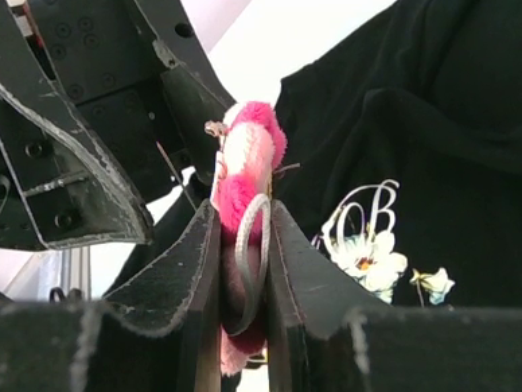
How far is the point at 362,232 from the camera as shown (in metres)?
0.37

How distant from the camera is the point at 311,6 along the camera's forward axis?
1.843 feet

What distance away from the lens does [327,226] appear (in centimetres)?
37.6

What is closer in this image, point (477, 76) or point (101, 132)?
point (101, 132)

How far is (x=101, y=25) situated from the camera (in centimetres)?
21.8

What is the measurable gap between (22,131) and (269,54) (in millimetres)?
420

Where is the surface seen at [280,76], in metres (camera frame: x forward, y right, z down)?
(0.545, 0.020, -0.126)

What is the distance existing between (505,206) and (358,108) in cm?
15.2

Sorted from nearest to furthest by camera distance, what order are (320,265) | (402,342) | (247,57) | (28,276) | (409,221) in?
(402,342) → (320,265) → (409,221) → (247,57) → (28,276)

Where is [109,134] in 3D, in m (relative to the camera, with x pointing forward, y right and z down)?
(0.223, -0.065, -0.027)

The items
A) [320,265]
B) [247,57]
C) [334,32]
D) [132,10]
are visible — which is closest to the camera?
[320,265]

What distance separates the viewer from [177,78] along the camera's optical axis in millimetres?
210

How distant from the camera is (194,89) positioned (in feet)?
0.66

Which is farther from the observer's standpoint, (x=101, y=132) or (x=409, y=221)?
(x=409, y=221)

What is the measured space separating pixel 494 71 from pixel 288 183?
6.73 inches

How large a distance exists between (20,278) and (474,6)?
31.59 inches

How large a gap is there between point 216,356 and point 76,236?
0.370 ft

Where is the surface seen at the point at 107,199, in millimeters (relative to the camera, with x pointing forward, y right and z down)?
(171, -50, 1)

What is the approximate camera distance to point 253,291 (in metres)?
0.11

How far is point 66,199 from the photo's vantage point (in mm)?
205

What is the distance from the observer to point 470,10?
1.233 feet

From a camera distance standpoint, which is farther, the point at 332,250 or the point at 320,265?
the point at 332,250

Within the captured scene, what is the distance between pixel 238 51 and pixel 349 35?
205 mm
